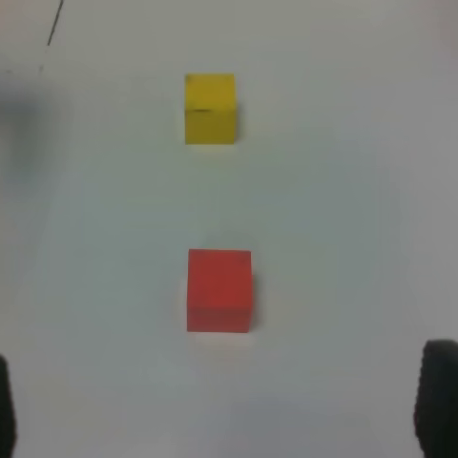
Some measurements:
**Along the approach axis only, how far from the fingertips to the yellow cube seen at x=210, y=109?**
0.349 meters

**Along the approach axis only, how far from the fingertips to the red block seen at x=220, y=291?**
0.215 meters

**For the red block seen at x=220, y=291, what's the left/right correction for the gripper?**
0.023 meters to the right

